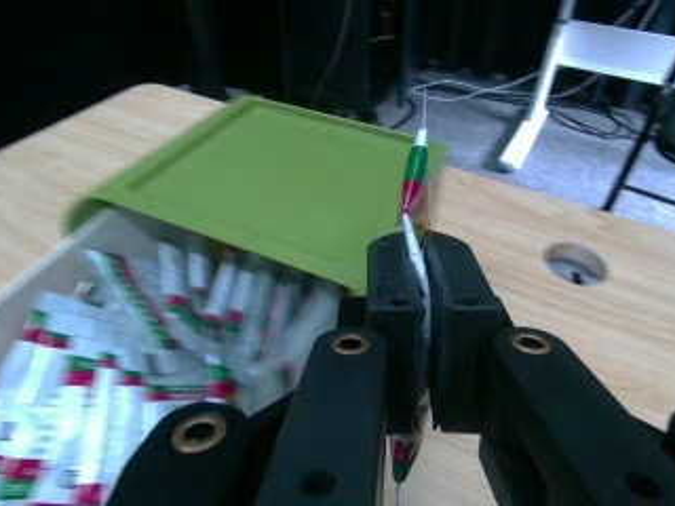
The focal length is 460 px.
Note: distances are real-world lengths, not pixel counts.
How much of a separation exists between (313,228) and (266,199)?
3.3 centimetres

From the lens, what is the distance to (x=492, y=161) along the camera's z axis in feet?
5.09

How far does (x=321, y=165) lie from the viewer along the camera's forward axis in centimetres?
24.6

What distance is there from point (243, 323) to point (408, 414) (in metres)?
0.13

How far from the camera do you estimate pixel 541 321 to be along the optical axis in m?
0.32

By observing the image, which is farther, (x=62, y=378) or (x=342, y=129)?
(x=342, y=129)

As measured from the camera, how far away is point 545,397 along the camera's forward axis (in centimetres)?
5.8

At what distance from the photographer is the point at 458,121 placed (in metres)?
1.76

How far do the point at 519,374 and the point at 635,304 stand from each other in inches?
13.15

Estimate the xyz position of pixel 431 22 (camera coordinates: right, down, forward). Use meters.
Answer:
(0.408, -1.000, 1.952)

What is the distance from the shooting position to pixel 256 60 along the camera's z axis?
5.409ft

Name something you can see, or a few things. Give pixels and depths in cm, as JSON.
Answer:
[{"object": "lid", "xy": [258, 190], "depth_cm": 22.8}]

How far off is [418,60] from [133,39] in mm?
1095

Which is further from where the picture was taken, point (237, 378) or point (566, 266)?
point (566, 266)

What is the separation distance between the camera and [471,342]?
0.08 metres

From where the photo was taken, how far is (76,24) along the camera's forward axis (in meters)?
1.27

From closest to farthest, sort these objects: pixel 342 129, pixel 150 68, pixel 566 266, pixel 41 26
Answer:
pixel 342 129 < pixel 566 266 < pixel 41 26 < pixel 150 68

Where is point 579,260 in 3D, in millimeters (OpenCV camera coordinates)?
(210, 6, 383)
